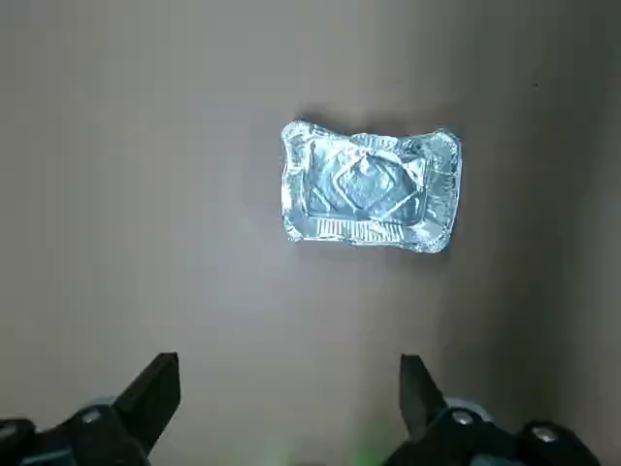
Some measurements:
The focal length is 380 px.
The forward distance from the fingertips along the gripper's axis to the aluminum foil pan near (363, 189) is 38.2 centimetres.
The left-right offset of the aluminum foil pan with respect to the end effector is 7.3 centimetres right.
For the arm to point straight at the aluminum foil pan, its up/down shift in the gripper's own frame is 7.1 centimetres up.
